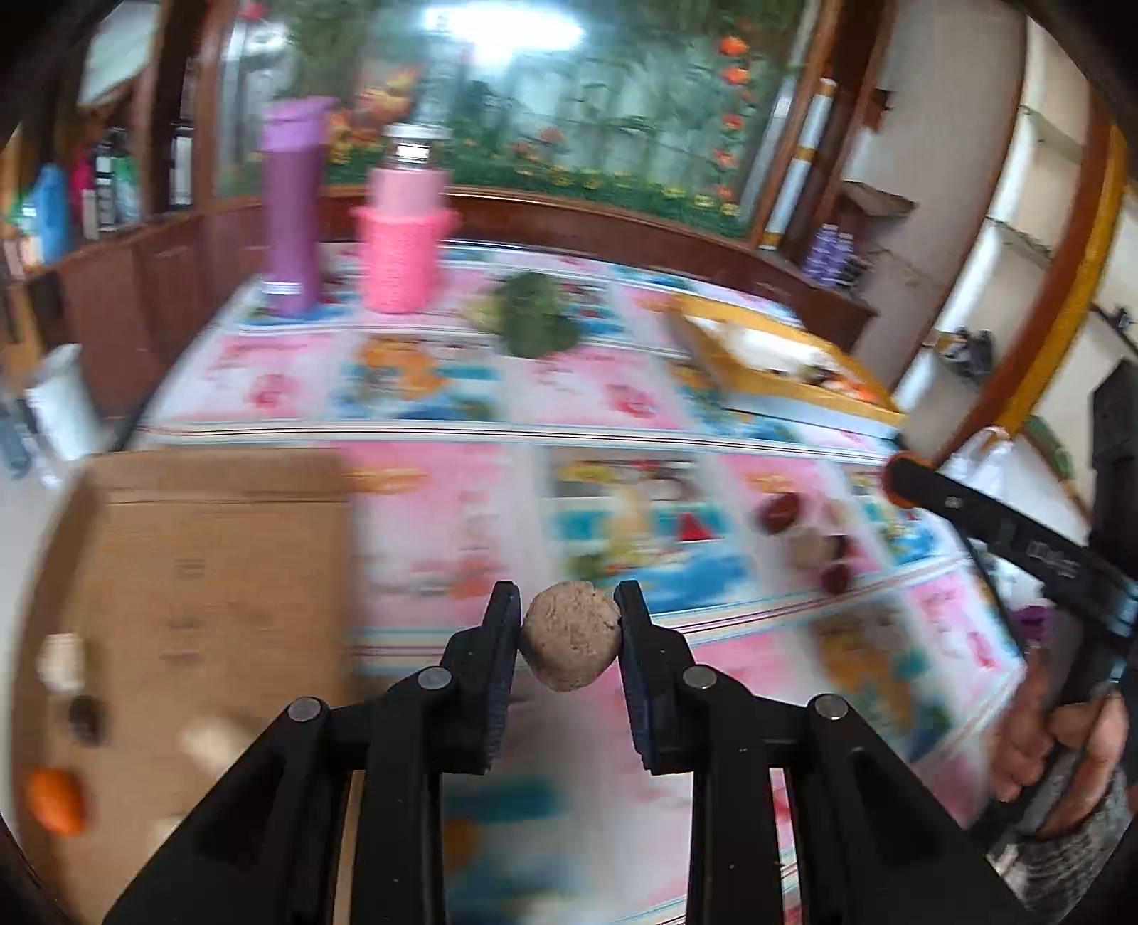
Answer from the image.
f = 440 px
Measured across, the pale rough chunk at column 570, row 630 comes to 26 mm.
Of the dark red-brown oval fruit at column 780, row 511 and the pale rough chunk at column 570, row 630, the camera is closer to the pale rough chunk.
